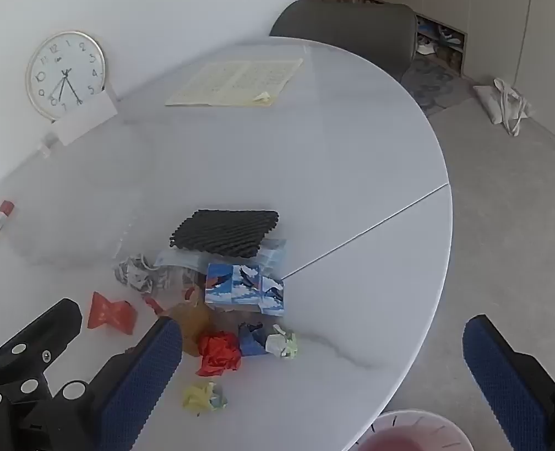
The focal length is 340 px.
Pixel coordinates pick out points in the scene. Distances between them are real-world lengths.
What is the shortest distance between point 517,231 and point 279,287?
1.230 m

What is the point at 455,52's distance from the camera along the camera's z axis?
181.5 cm

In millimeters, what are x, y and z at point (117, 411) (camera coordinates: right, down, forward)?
(-44, 48, 72)

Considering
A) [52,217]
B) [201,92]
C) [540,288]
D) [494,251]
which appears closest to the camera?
[52,217]

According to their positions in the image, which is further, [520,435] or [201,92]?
[201,92]

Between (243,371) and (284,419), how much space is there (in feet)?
0.248

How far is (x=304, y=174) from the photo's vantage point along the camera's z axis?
1.776 feet

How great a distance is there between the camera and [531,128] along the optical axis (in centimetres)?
146.2

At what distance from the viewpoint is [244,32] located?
37.55 inches

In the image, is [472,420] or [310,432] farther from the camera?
[472,420]

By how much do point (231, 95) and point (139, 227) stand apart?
1.239 feet

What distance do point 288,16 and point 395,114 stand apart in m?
0.598

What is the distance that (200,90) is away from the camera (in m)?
0.801

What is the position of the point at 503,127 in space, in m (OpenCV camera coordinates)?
(1.224, -0.548, 1.510)

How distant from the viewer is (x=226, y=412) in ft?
1.146

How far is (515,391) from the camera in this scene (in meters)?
0.065

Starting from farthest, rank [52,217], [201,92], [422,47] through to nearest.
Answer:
1. [422,47]
2. [201,92]
3. [52,217]

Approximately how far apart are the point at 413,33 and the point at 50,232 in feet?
3.201

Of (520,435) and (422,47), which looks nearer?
(520,435)

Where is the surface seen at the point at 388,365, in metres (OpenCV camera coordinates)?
(0.120, 0.156, 0.340)

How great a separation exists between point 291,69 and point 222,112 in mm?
208

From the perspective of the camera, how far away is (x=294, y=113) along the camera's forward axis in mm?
650

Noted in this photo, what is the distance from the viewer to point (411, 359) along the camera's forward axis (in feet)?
1.107
